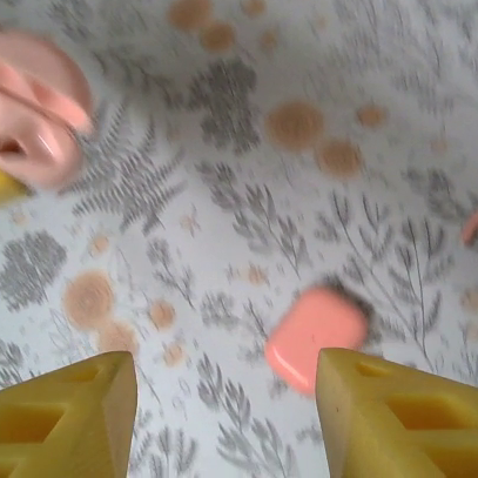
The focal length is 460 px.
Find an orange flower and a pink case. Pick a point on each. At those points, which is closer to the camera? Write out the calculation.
Orange flower: pixel (88, 296), depth ≈ 33.1 cm
Pink case: pixel (323, 320), depth ≈ 26.5 cm
Depths: 26.5 < 33.1
Closer: pink case
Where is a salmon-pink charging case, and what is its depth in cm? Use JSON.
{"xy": [12, 113], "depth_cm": 14.5}
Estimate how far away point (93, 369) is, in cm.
8.2
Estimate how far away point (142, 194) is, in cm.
34.6
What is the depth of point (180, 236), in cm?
32.7
